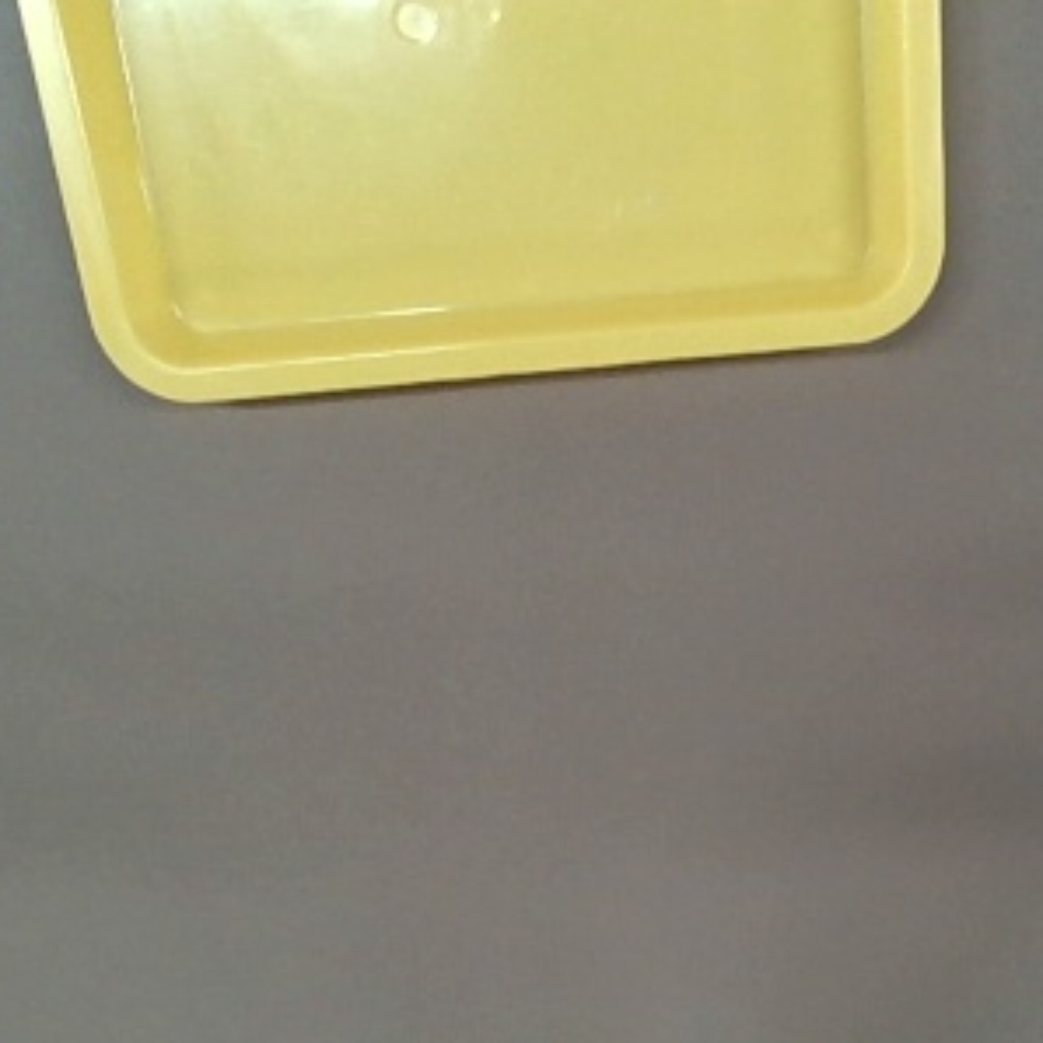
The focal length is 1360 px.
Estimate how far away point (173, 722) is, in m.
0.617
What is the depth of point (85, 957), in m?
0.660
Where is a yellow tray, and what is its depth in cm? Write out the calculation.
Location: (411, 117)
Endpoints: (50, 127), (939, 127)
Apparent size = 939 - 50 = 889 px
Real size ~ 33.4 cm
Distance = focal length * real size / apparent size = 1360 * 33.4 / 889 = 51.1 cm
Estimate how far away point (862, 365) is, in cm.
56.5
